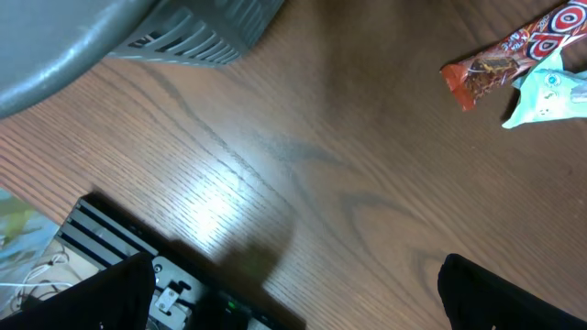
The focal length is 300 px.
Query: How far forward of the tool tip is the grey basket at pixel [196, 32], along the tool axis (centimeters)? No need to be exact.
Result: 9 centimeters
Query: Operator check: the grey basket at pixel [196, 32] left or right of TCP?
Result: Left
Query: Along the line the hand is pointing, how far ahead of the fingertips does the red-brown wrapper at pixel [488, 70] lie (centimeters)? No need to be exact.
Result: 25 centimeters
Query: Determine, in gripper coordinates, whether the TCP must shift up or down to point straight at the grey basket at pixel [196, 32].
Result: Up
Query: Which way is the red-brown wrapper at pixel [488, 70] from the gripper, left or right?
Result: Right
